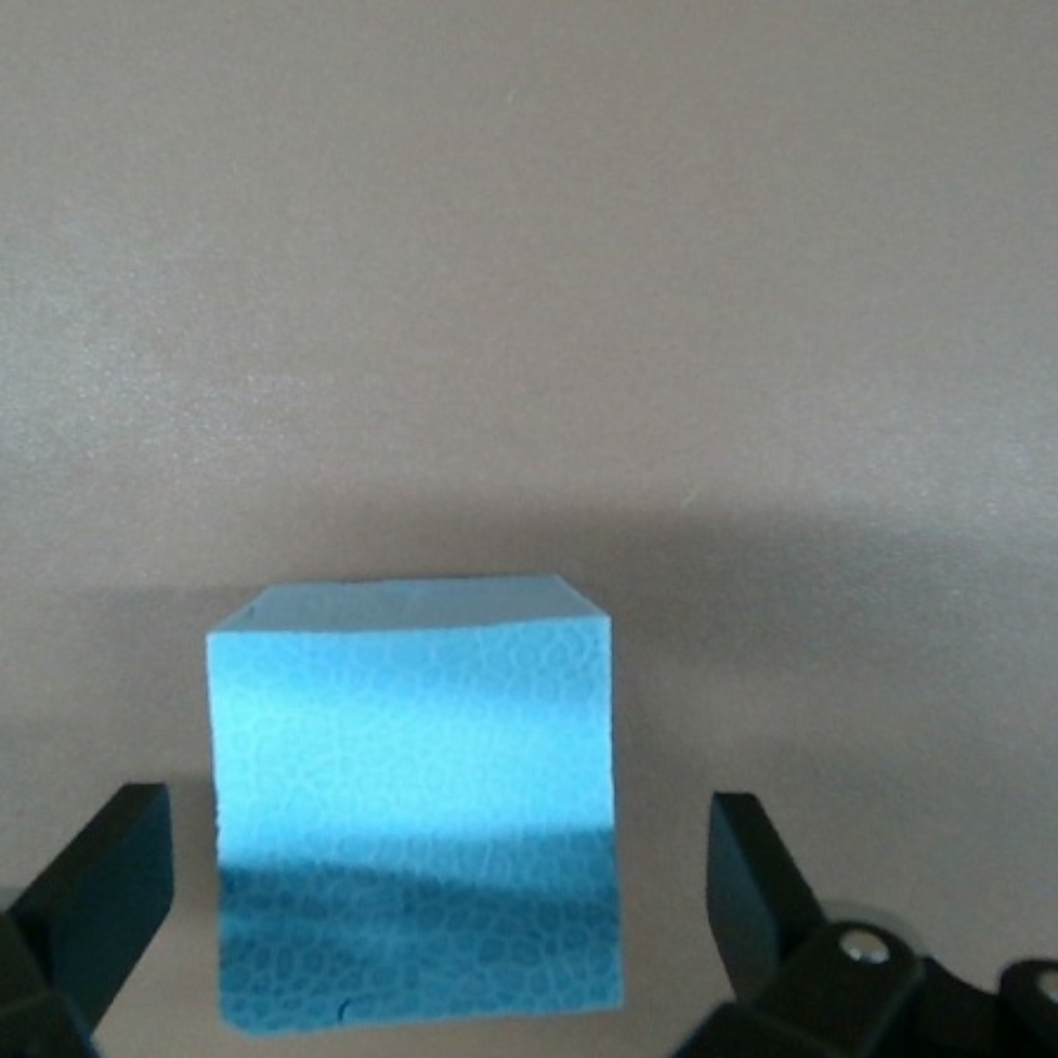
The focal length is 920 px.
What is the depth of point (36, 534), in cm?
18.1
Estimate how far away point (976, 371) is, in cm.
19.8
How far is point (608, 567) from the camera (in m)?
0.191
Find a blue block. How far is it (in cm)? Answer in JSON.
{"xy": [414, 728], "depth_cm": 12.4}
